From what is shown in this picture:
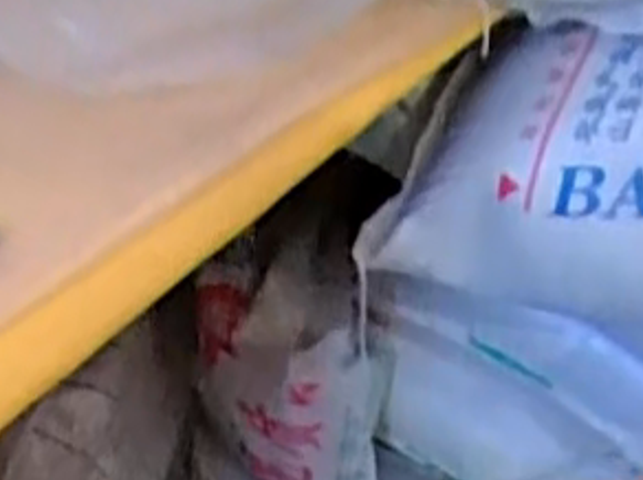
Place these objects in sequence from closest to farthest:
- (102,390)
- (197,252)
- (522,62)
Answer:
(197,252), (522,62), (102,390)

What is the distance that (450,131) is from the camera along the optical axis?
1.047m

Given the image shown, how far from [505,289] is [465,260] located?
4.2 cm

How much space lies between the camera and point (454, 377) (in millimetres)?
1292

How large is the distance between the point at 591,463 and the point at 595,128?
14.55 inches

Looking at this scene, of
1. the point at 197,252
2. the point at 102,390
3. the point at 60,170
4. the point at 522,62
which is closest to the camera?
the point at 197,252

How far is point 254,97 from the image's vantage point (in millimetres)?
831

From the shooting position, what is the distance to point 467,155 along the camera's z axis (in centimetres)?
104.0

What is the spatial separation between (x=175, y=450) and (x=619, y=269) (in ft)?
1.593

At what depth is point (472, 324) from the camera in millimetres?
1243

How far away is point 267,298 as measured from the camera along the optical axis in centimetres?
130.3

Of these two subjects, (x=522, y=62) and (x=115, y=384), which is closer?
(x=522, y=62)

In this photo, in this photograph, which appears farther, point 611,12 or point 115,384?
point 115,384

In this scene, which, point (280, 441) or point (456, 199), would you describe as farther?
point (280, 441)

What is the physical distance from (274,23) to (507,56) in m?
0.253

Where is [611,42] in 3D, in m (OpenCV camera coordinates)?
(0.215, -0.146, 1.000)

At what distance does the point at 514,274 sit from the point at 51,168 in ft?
1.279

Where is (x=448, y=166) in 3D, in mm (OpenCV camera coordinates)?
(99, -58, 1042)

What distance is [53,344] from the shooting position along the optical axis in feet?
2.149

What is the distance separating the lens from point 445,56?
1003mm

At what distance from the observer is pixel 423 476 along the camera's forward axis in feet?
4.485

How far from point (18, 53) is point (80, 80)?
0.046 meters

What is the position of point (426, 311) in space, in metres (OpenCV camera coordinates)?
(0.101, 0.069, 1.271)
